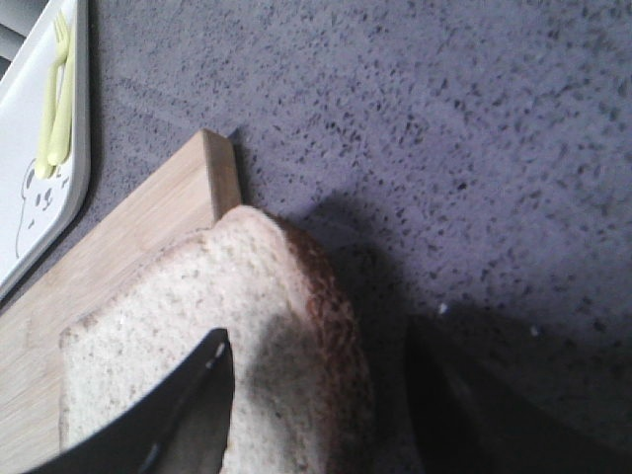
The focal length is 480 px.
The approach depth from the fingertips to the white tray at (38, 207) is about 24.7 cm.
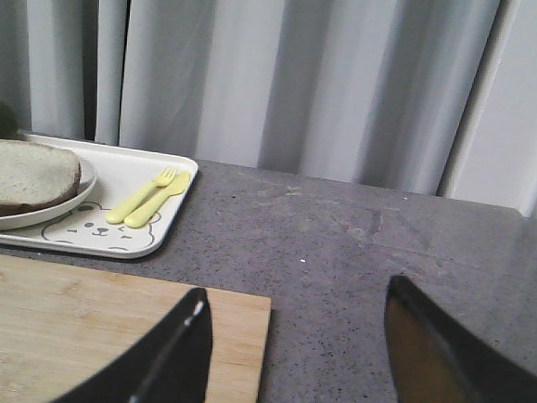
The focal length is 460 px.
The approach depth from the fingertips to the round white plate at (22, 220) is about 32.7 cm.
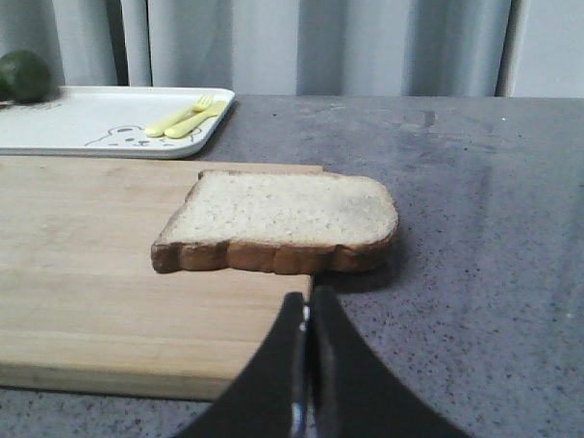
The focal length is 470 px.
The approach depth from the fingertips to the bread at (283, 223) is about 15.4 cm.
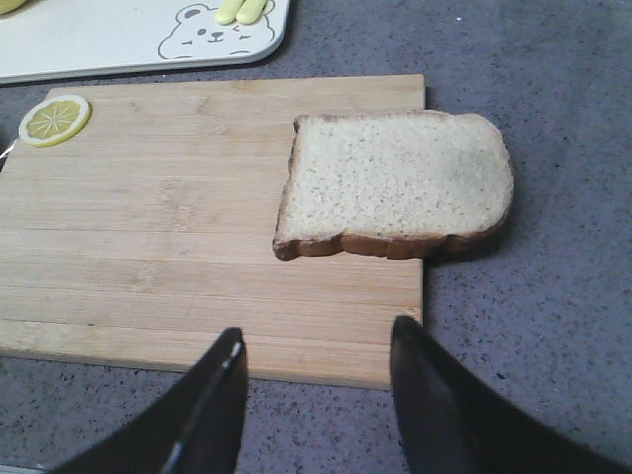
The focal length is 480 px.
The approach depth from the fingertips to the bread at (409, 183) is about 18.3 cm.
